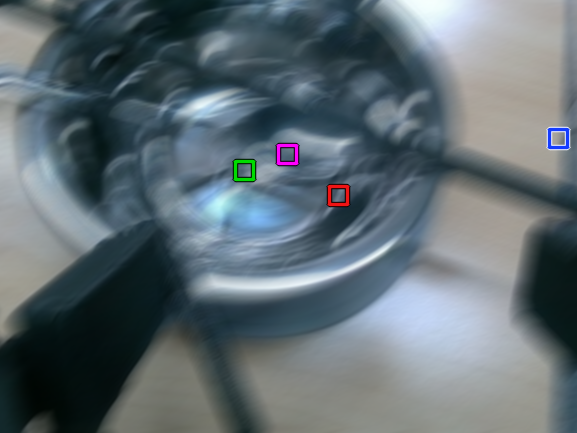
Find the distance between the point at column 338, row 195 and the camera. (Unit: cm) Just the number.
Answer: 16.0
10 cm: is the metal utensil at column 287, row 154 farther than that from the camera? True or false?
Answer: true
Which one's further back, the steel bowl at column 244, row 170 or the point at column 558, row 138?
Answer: point at column 558, row 138
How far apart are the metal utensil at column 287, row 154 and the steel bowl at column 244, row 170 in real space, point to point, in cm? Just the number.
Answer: 2.0
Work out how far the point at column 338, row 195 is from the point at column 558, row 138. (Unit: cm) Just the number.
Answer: 12.5
